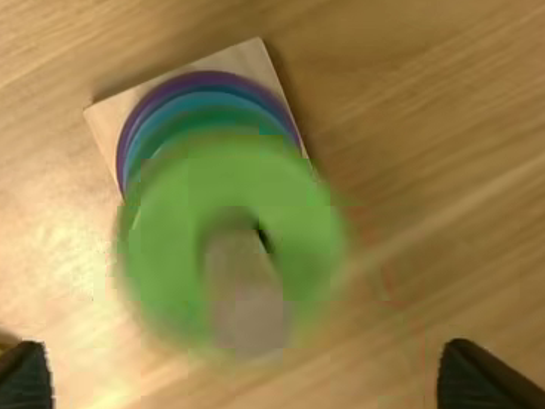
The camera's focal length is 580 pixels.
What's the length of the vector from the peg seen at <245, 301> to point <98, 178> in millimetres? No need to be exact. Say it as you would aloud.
One hundred ninety-three millimetres.

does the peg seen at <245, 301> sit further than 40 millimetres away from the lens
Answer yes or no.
Yes.

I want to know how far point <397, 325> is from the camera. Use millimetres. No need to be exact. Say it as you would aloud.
Three hundred thirteen millimetres.

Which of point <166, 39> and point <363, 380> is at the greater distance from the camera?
Point <363, 380>.

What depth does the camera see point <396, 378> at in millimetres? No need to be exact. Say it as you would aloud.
Three hundred twenty-one millimetres.

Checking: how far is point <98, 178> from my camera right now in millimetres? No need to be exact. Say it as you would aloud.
Two hundred sixty-nine millimetres.

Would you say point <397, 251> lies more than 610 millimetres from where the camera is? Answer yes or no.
No.

